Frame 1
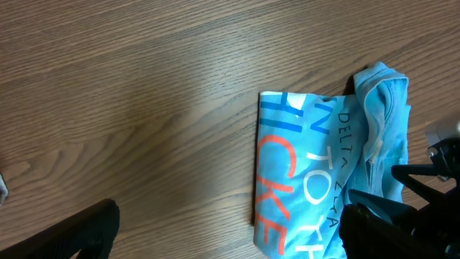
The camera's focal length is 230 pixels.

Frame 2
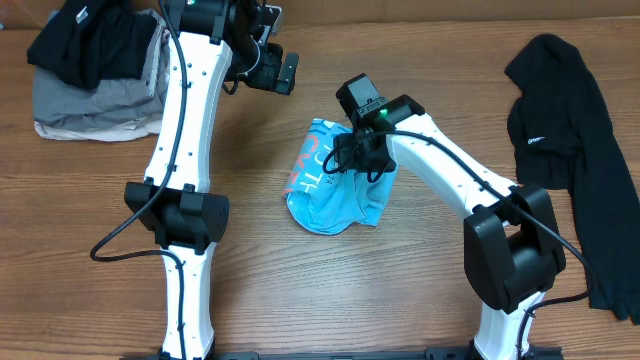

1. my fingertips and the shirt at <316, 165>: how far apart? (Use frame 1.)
0.198m
